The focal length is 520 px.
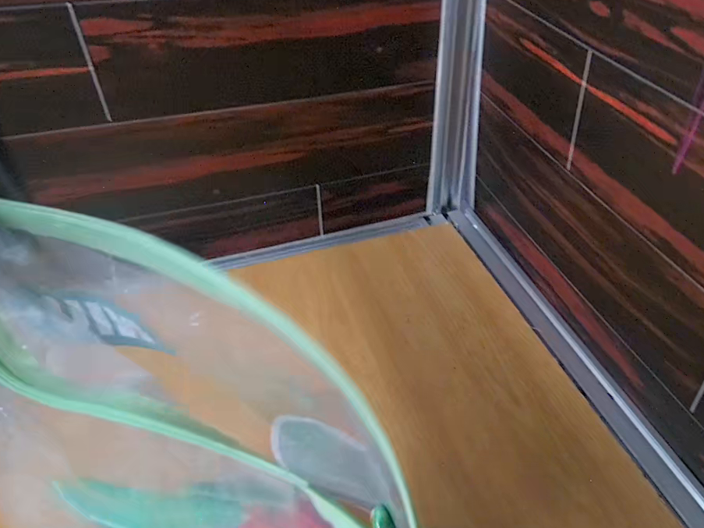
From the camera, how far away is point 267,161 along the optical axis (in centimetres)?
71.5

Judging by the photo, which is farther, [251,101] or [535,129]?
[251,101]

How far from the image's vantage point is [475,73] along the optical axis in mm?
684

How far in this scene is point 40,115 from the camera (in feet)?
2.019

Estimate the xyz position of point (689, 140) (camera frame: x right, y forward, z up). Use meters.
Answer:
(0.254, 0.386, 0.084)

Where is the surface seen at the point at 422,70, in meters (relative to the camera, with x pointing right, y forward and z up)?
(0.096, 0.710, 0.227)

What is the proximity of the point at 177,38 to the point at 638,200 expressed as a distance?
0.494 meters

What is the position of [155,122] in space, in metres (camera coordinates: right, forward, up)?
(-0.221, 0.653, 0.145)

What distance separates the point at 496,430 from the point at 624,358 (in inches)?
5.83

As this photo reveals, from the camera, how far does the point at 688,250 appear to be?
402 millimetres

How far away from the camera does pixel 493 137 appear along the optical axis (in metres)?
0.677

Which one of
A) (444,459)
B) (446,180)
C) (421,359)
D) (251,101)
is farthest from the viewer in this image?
(446,180)

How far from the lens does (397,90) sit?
2.343ft

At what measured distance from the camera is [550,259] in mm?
593

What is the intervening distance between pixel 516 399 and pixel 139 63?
0.519 meters

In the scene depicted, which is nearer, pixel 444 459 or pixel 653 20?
pixel 653 20

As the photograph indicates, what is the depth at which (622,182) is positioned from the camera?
1.510ft

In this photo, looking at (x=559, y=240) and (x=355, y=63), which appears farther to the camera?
(x=355, y=63)

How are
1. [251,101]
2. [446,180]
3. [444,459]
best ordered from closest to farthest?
[444,459]
[251,101]
[446,180]

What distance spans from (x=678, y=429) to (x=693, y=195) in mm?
199

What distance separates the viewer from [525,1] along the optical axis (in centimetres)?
56.0

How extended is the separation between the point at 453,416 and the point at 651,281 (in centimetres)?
21.3

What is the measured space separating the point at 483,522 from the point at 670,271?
9.94 inches
